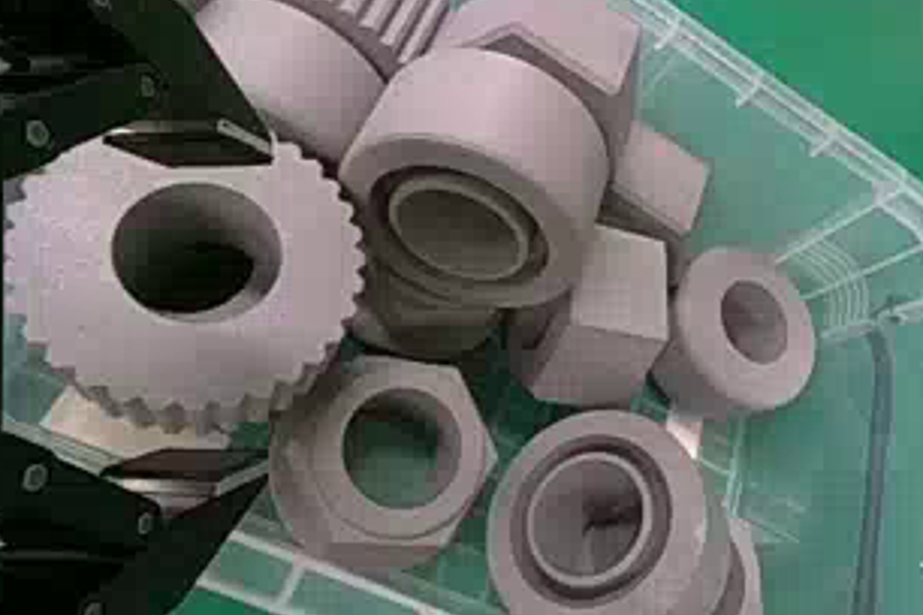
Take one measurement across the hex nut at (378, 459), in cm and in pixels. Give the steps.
Real size ≈ 8.5 cm
Edges: (378, 357), (378, 565)
Size in the image = 565 - 357 = 208 px
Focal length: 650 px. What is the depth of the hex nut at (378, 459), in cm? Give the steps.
Depth = focal length * real size / size in the image = 650 * 8.5 / 208 = 26.6 cm
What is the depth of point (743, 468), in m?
0.395
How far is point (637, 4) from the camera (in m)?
0.288
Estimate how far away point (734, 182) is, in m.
0.357
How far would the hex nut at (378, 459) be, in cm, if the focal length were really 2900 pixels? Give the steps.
Depth = focal length * real size / size in the image = 2900 * 8.5 / 208 = 118.5 cm
